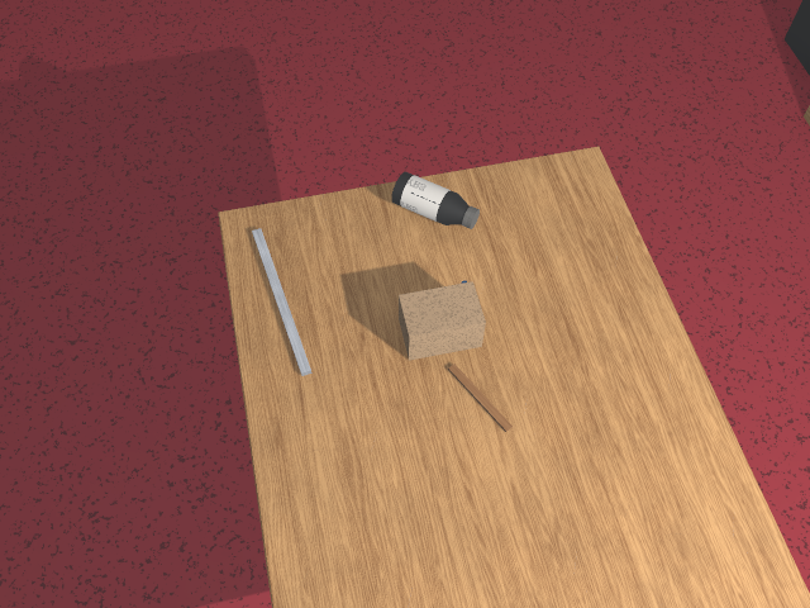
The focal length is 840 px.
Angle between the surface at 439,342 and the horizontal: 90 deg
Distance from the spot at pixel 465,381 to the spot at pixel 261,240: 36 centimetres
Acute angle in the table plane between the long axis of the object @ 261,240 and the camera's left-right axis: 69 deg
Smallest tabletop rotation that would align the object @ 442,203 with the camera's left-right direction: 29 deg
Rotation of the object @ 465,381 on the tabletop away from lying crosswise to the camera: 52 deg
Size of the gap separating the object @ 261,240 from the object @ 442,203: 19 centimetres
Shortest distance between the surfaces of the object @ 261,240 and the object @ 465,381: 18 centimetres
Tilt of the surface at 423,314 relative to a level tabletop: 0 deg
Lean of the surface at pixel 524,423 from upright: 90 deg
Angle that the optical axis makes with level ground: 58 deg
